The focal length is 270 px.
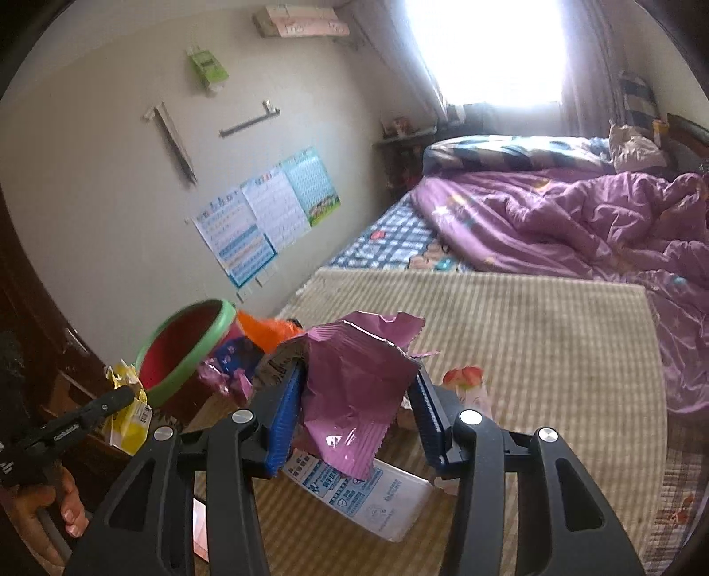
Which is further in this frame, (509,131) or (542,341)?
(509,131)

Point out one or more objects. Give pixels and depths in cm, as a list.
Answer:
- woven mat [531,336]: 23.8 cm
- crumpled purple bag [359,350]: 10.5 cm
- purple quilt [576,221]: 66.1 cm

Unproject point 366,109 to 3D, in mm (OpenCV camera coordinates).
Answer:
(107, -1955, 2323)

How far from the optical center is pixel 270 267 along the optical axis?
1850mm

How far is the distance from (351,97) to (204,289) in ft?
7.265

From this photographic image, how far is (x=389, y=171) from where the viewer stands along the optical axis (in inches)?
105.71

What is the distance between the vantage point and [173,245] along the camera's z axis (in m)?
1.300

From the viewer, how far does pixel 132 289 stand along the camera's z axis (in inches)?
44.92

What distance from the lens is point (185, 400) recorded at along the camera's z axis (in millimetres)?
319

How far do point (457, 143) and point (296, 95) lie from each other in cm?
131.6

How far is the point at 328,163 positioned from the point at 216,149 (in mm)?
986

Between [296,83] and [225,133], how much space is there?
2.733 ft

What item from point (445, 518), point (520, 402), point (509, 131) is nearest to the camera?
point (445, 518)

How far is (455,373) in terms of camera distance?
20.2cm

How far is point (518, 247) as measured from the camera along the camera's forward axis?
774 millimetres

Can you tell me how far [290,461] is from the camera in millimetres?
193

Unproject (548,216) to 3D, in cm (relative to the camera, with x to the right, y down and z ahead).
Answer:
(64.2, -27.4, 71.2)

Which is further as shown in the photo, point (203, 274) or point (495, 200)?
point (203, 274)
